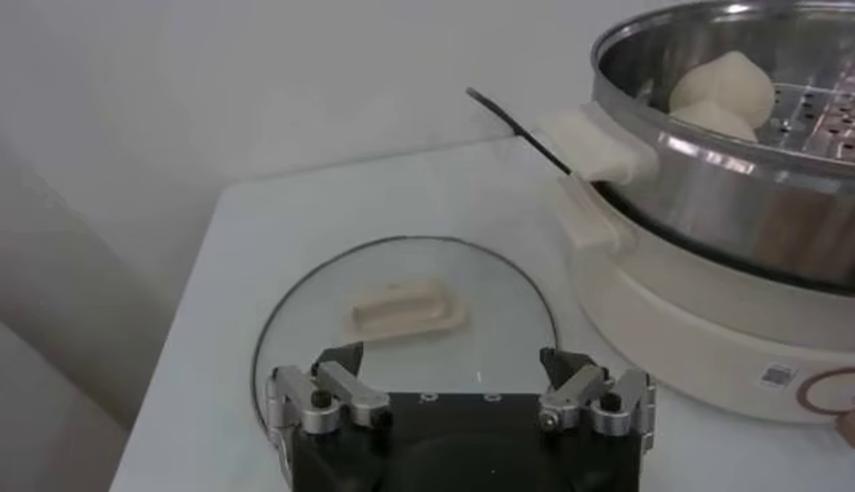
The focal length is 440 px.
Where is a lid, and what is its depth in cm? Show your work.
Location: (434, 286)
Endpoints: (270, 320), (550, 312)
Span in pixels = √((550 - 270)² + (320 - 312)²) = 280 px
Real span ≈ 27.8 cm
Distance from the camera = focal length · real span / span in pixels = 440 · 27.8 / 280 = 43.7 cm
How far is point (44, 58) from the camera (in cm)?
49.5
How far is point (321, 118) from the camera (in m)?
0.601
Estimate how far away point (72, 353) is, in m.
0.767
